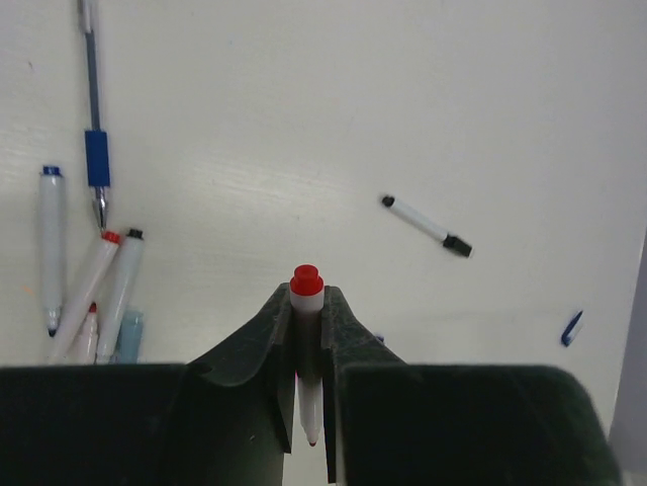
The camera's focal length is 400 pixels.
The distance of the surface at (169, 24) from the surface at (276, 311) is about 192 mm.
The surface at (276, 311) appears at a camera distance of 111 mm.
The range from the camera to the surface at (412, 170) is 322 mm.
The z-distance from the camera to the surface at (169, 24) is 218 mm.
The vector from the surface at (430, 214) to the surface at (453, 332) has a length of 118 mm.
